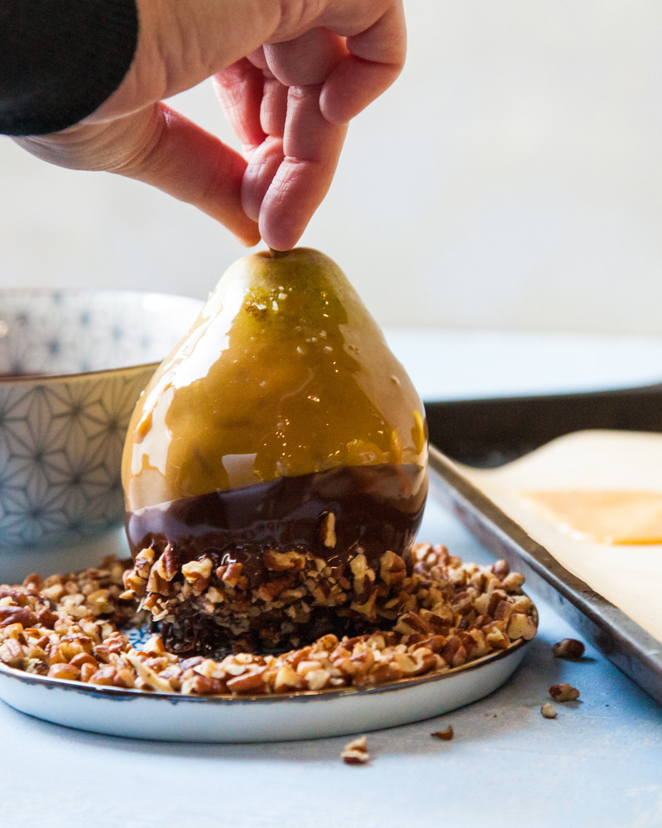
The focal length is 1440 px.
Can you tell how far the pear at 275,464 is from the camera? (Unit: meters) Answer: Close to 0.346 meters.
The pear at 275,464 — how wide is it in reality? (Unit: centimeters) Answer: Around 7.4 centimeters, I'd say.
